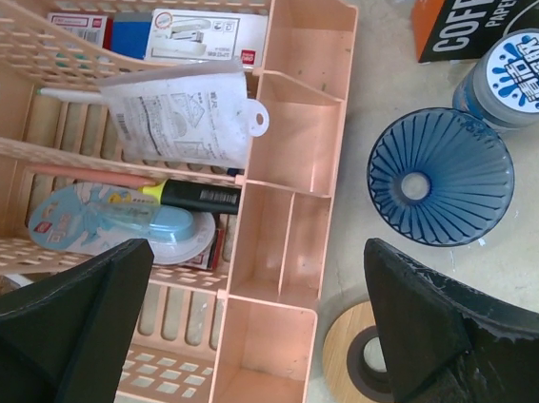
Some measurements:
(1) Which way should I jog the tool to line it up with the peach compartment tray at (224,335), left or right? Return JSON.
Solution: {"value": "left"}
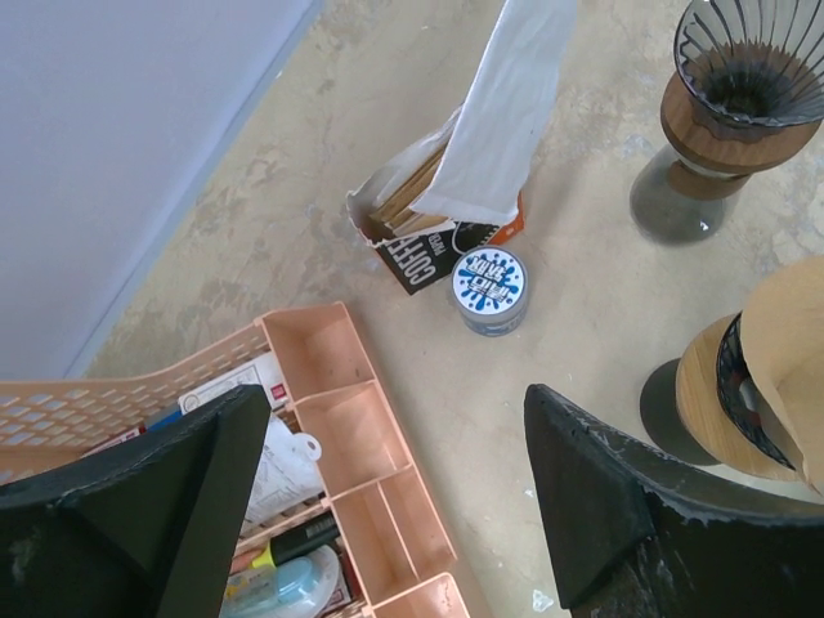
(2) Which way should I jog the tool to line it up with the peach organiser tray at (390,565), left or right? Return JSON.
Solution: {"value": "left"}
